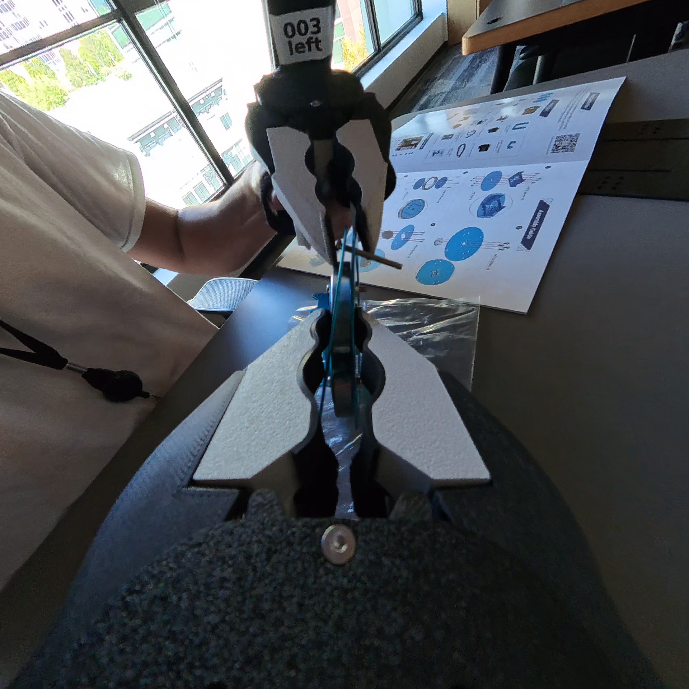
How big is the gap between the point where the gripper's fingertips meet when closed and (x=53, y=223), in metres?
0.30

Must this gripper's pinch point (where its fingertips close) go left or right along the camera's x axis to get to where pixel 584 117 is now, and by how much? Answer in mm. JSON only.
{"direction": "right", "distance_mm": 256}

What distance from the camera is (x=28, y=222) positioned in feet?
0.78

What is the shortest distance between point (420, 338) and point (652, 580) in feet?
0.55

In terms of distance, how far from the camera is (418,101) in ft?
9.19

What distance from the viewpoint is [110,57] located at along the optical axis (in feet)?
4.47

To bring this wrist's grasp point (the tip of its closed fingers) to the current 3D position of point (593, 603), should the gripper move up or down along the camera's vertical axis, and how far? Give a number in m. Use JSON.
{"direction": "down", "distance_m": 0.056}

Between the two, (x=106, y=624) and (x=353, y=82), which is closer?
(x=106, y=624)

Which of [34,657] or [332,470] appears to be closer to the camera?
[34,657]

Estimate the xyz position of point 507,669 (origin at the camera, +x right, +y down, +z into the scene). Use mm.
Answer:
(21, 42, 38)

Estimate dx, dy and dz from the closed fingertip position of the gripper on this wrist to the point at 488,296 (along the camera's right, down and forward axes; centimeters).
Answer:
(11.9, -2.4, 8.4)

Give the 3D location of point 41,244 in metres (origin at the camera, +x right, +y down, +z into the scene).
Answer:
(-0.254, -0.084, 0.243)

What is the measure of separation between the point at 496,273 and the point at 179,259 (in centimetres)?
41.7

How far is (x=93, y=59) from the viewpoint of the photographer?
1.32 metres

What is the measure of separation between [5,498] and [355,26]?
155.94 inches

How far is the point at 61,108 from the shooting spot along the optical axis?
1278 mm

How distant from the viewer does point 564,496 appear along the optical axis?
14.8cm

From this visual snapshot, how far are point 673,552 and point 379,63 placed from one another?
3.97 m

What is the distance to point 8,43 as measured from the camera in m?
1.11

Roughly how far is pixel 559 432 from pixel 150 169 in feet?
6.99

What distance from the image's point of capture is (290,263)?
1.208 ft

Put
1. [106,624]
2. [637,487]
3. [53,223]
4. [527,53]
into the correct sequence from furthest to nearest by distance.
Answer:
[527,53] > [53,223] > [637,487] > [106,624]

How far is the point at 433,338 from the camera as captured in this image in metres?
0.23

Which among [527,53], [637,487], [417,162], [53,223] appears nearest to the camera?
[637,487]

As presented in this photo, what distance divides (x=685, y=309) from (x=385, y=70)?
3611mm

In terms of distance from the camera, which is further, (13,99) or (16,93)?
(16,93)

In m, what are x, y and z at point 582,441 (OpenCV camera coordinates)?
(0.131, 0.053, 0.159)
